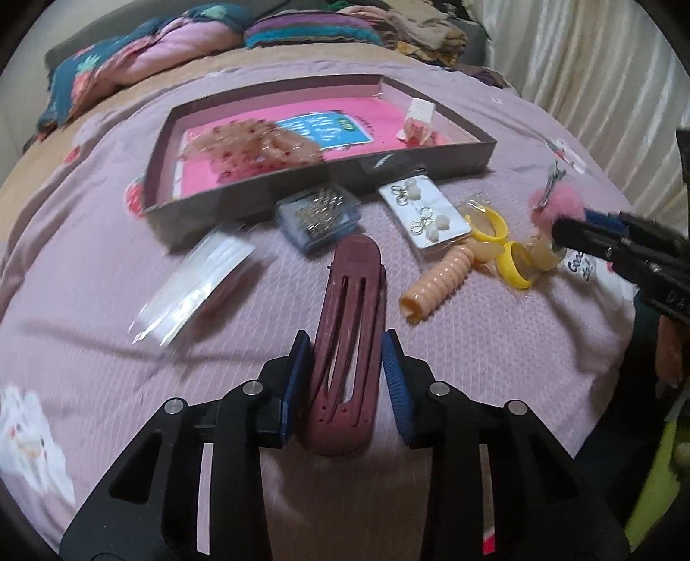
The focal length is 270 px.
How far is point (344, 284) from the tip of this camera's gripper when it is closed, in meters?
0.030

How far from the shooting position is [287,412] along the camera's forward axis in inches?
2.79

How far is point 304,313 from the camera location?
0.134 metres

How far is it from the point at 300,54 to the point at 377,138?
0.667m

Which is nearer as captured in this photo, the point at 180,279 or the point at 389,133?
the point at 180,279

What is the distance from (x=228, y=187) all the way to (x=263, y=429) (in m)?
0.127

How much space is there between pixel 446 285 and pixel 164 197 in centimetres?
21.2

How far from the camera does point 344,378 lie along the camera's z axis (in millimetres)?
110

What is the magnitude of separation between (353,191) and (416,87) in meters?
0.365

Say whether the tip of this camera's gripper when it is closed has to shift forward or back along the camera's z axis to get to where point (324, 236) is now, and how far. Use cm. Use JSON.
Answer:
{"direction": "forward", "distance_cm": 2.1}

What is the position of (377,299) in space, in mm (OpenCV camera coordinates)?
(16, 12, 130)

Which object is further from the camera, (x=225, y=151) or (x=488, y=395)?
(x=225, y=151)

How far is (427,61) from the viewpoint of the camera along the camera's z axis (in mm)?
1254

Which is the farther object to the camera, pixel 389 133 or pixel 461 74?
pixel 461 74

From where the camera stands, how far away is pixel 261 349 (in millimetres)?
120

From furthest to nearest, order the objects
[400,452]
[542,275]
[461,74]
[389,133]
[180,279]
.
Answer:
[461,74]
[389,133]
[542,275]
[180,279]
[400,452]

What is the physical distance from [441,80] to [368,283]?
615mm

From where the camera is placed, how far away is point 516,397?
11.3 centimetres

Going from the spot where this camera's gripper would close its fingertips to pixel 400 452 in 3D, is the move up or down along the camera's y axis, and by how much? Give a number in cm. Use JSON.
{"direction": "down", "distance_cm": 4.4}

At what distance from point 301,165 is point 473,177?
0.556ft

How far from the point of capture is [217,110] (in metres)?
0.262

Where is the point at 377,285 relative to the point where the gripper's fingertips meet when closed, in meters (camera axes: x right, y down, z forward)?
(0.016, -0.029, 0.000)

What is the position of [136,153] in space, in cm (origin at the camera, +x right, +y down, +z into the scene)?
(-24.1, -14.1, 21.3)

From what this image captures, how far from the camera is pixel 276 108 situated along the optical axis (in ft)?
0.947

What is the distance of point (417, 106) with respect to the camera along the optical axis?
228 mm

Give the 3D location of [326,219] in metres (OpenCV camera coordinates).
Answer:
(-0.010, -0.032, 0.151)

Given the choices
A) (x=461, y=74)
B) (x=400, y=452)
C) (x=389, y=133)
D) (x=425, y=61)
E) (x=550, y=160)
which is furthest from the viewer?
(x=425, y=61)
